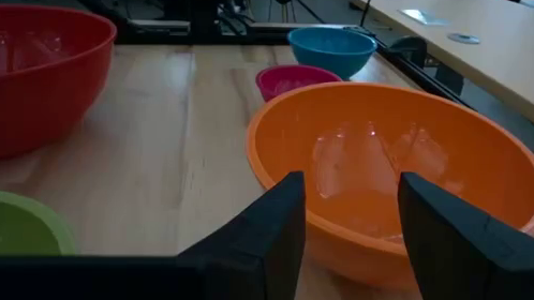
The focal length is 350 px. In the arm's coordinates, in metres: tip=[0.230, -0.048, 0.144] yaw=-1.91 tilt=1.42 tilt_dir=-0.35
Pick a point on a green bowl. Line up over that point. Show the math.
Green bowl: at (18, 227)
Spot straight below the gripper: below the image
Offset right in the image ≈ -0.195 m
Offset up in the image ≈ 0.074 m
Image right, in the arm's axes = (cos(yaw), sin(yaw)) = (cos(-1.91), sin(-1.91)) = (-0.333, -0.943)
Image up, in the arm's axes = (-sin(yaw), cos(yaw)) = (0.943, -0.333)
Move = offset right * image right + offset up * image up = -0.195 * (-0.333, -0.943) + 0.074 * (0.943, -0.333) = (0.135, 0.159) m
Goal = tip + move = (0.230, -0.048) + (0.135, 0.159) = (0.365, 0.111) m
Distance to move = sqrt(0.135^2 + 0.159^2) = 0.209 m
Already lined up (within 0.02 m)? 0.209 >= 0.02, so no
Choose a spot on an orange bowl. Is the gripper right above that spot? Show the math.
Orange bowl: at (352, 132)
Spot straight below the gripper: below the image
Offset right in the image ≈ 0.033 m
Offset up in the image ≈ 0.223 m
Image right, in the arm's axes = (cos(yaw), sin(yaw)) = (cos(-1.91), sin(-1.91)) = (-0.333, -0.943)
Image up, in the arm's axes = (-sin(yaw), cos(yaw)) = (0.943, -0.333)
Move = offset right * image right + offset up * image up = 0.033 * (-0.333, -0.943) + 0.223 * (0.943, -0.333) = (0.199, -0.105) m
Goal = tip + move = (0.230, -0.048) + (0.199, -0.105) = (0.429, -0.153) m
Distance to move = sqrt(0.199^2 + (-0.105)^2) = 0.225 m
Lined up (within 0.02 m)? 0.225 >= 0.02, so no
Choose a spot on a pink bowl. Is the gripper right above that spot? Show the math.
Pink bowl: at (280, 78)
Spot straight below the gripper: below the image
Offset right in the image ≈ -0.057 m
Offset up in the image ≈ 0.377 m
Image right, in the arm's axes = (cos(yaw), sin(yaw)) = (cos(-1.91), sin(-1.91)) = (-0.333, -0.943)
Image up, in the arm's axes = (-sin(yaw), cos(yaw)) = (0.943, -0.333)
Move = offset right * image right + offset up * image up = -0.057 * (-0.333, -0.943) + 0.377 * (0.943, -0.333) = (0.374, -0.072) m
Goal = tip + move = (0.230, -0.048) + (0.374, -0.072) = (0.604, -0.120) m
Distance to move = sqrt(0.374^2 + (-0.072)^2) = 0.381 m
Lined up (within 0.02 m)? 0.381 >= 0.02, so no
